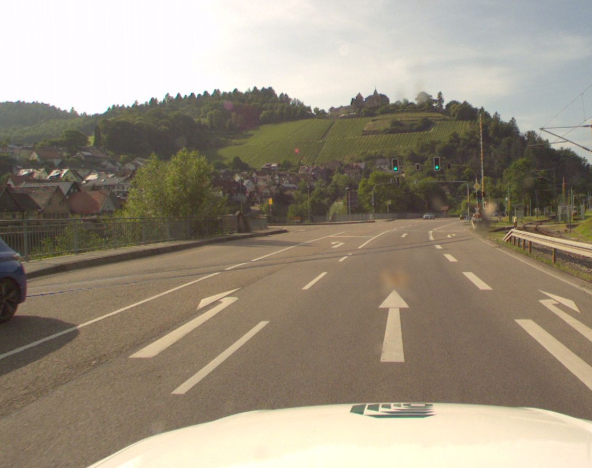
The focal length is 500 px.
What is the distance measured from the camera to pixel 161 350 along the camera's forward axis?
6.21 meters

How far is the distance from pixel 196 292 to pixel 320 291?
96.5 inches

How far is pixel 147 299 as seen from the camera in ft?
32.6

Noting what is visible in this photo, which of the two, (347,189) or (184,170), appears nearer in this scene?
(184,170)

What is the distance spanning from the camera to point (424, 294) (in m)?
9.52

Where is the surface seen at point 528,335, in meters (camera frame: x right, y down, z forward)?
(2.93, 1.27, 5.99)

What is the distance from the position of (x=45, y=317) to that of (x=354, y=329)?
16.0 feet

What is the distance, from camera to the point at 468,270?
520 inches

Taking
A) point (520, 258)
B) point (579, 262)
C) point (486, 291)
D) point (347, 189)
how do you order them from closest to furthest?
point (486, 291) < point (579, 262) < point (520, 258) < point (347, 189)

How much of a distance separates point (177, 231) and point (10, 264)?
1810cm

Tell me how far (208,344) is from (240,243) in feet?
69.1

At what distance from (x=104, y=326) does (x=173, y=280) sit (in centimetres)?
505

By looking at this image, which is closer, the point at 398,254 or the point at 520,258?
the point at 520,258

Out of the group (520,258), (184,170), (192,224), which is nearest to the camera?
(520,258)

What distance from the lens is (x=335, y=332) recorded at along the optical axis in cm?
671

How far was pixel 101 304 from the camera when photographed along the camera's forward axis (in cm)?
982

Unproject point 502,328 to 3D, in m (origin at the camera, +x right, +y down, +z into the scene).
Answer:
(2.81, 1.26, 6.47)

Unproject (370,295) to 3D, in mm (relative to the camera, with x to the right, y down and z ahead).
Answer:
(1478, 1156, 9505)

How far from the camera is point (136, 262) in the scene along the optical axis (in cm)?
1792

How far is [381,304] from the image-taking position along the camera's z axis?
8.57m

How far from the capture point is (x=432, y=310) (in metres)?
7.86

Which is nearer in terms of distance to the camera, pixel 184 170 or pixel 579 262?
pixel 579 262

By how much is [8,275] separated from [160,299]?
8.29 ft
